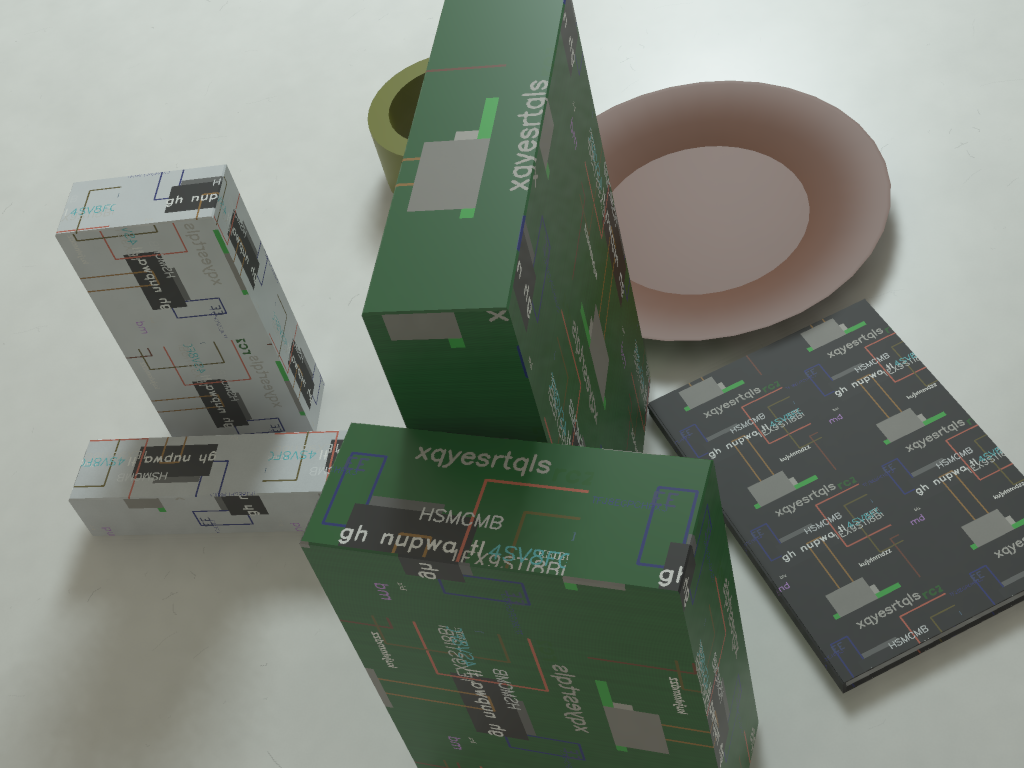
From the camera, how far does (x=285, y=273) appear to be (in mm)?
1002

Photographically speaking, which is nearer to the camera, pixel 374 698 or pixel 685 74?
pixel 374 698

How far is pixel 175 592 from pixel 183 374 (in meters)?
0.12

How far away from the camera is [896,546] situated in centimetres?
77.2

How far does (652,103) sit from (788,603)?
1.253 ft

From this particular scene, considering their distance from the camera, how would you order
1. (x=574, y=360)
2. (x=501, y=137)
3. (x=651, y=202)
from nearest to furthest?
(x=501, y=137) → (x=574, y=360) → (x=651, y=202)

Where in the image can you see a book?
(857,491)

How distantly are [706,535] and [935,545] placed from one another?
0.744 ft

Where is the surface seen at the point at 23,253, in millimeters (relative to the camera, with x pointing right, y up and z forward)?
(-330, 88, 1068)

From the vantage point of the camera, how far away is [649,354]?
35.32 inches

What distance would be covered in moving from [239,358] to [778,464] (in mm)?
294

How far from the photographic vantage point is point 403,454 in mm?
617

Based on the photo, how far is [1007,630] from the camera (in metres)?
0.74

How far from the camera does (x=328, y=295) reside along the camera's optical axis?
3.220ft

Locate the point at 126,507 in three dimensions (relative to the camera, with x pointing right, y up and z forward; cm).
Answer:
(-21.1, -6.8, 86.5)

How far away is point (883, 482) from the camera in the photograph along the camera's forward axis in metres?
0.80

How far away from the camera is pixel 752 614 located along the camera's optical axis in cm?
77.5

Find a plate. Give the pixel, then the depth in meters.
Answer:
(739, 204), 0.955 meters

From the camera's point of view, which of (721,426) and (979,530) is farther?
(721,426)
